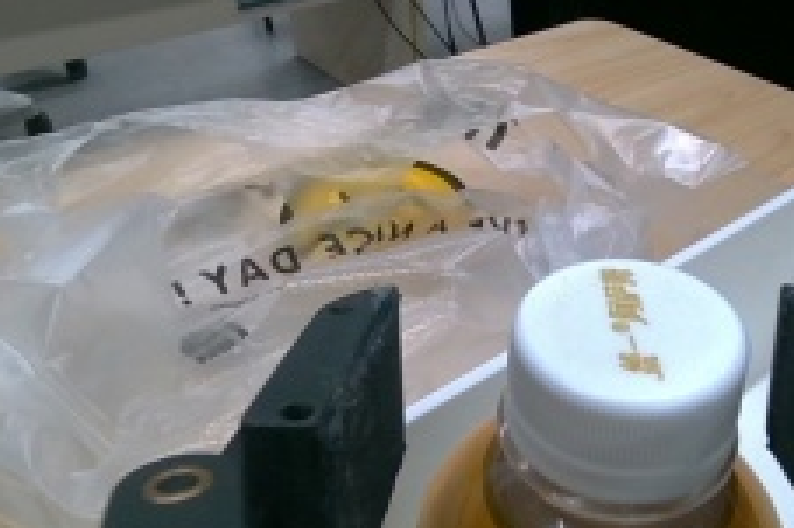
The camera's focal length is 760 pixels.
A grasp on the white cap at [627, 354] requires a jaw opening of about 23 mm.
